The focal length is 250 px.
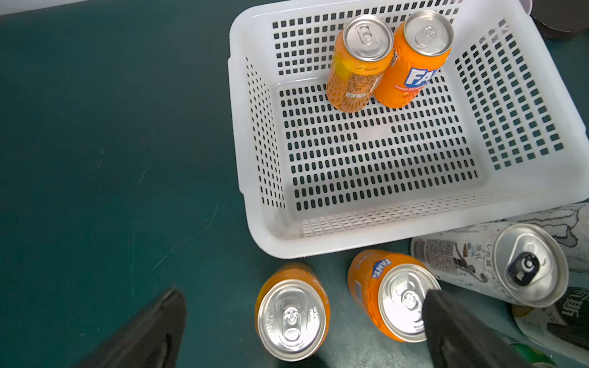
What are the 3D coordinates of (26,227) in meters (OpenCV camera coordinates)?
(-0.346, 0.051, 0.347)

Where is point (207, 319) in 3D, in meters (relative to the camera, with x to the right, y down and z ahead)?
(-0.102, 0.148, 0.319)

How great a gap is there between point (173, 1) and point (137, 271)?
1.298ft

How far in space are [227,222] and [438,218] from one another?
24.5 centimetres

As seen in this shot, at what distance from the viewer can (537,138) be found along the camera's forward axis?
26.4 cm

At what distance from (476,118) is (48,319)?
585mm

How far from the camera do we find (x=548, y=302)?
0.176 meters

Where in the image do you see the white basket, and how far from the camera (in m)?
[557,193], 0.230 m

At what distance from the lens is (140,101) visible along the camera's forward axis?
0.377 metres

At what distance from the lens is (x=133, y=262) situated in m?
0.335

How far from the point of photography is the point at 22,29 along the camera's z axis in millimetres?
409

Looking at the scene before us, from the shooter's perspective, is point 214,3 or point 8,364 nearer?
point 8,364

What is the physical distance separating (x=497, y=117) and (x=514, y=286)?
21.2 cm

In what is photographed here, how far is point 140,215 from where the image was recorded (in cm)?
34.5

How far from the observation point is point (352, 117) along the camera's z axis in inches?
14.12

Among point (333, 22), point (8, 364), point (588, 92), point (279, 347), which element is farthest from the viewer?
point (588, 92)

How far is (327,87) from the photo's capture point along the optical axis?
13.41 inches

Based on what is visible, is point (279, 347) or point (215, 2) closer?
point (279, 347)
